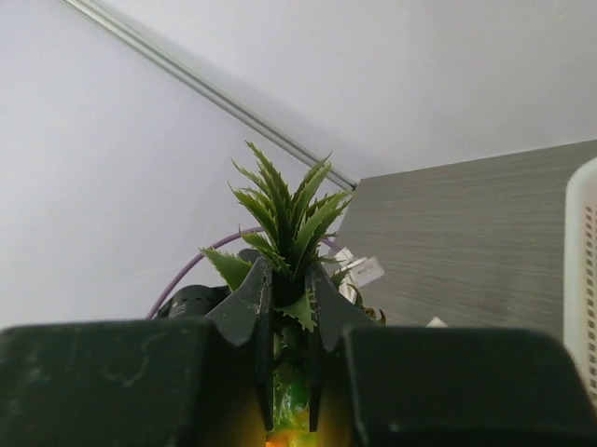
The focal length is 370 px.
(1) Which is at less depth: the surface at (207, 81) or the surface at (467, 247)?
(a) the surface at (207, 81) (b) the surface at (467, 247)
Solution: (b)
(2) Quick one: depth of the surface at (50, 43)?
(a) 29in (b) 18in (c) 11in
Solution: (a)
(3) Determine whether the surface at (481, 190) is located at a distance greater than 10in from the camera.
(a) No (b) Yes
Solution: (b)
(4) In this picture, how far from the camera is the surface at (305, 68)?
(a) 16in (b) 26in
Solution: (b)
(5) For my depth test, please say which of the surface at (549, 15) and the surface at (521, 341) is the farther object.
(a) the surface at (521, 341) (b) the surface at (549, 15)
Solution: (b)
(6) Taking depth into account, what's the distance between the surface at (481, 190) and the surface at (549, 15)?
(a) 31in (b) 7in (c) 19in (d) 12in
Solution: (d)
